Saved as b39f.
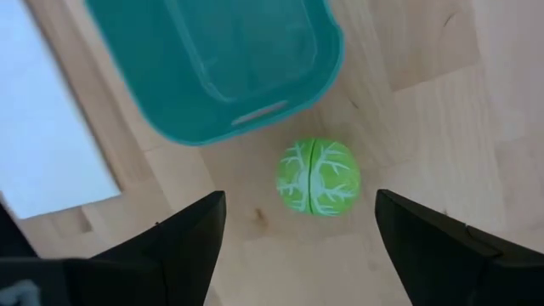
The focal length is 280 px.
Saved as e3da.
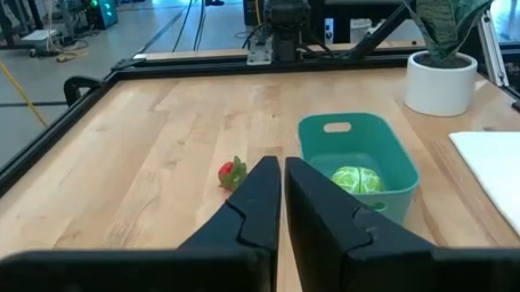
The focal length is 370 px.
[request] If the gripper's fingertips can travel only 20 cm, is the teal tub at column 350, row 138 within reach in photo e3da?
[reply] no
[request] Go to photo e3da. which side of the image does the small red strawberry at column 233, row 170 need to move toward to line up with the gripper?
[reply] right
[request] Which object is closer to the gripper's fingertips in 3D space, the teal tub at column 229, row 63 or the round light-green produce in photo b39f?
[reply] the round light-green produce
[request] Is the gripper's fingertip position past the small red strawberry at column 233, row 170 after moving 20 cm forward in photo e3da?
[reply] no
